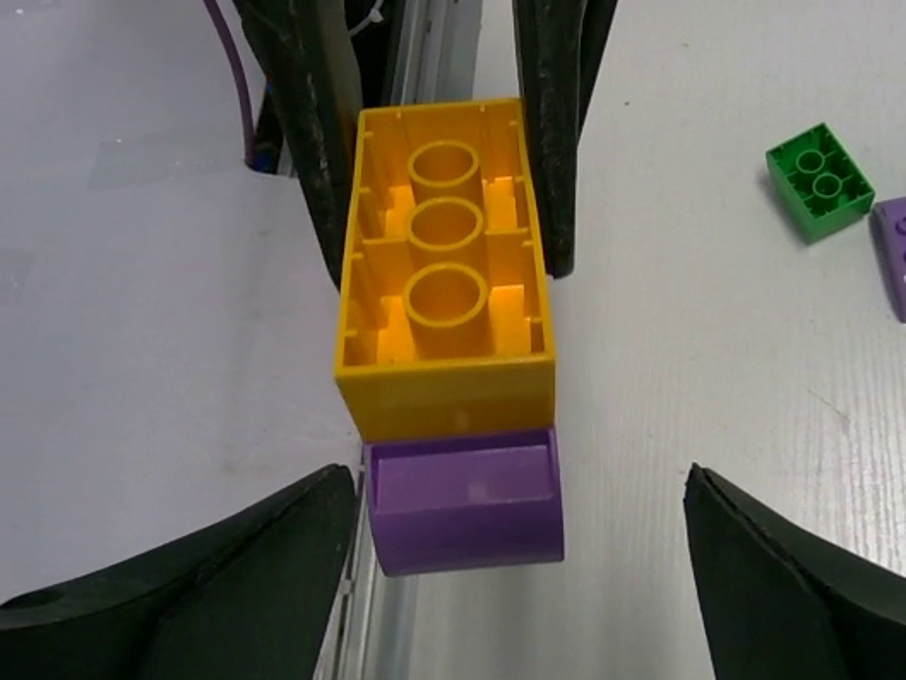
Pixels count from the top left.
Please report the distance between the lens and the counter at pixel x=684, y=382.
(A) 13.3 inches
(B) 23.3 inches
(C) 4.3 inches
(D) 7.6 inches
A
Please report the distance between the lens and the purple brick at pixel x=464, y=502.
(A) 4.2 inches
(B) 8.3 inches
A
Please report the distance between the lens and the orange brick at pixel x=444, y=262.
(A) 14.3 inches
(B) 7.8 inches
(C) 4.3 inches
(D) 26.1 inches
C
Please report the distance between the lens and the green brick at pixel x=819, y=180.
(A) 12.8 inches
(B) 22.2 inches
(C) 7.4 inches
A
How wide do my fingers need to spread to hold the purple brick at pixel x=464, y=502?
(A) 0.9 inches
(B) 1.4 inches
A
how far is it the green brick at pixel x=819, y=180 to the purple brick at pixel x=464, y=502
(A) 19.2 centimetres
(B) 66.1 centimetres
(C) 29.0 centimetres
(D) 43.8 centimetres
C
